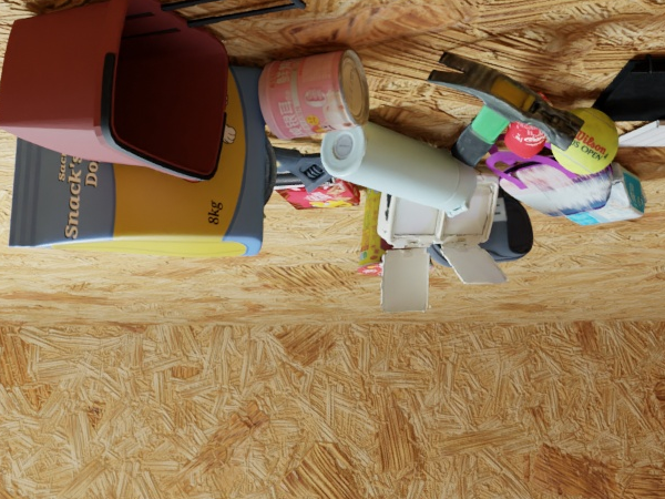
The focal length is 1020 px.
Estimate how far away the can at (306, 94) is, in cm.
85.5
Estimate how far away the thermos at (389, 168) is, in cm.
109.5
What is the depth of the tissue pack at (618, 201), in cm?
129.5
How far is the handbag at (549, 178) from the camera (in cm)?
116.9
